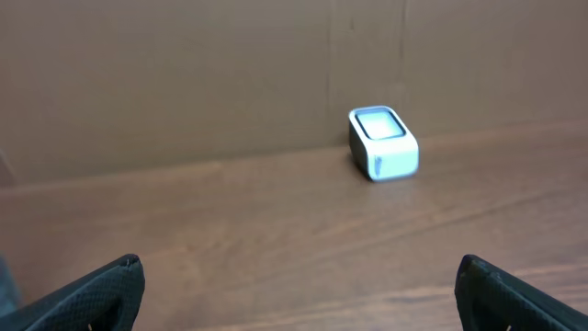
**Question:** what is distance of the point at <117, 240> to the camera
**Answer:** 408 millimetres

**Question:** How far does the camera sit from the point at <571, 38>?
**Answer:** 611 millimetres

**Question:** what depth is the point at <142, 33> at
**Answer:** 518 millimetres

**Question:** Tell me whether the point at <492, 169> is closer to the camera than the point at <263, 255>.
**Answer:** No

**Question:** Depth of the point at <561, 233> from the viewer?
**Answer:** 364 millimetres

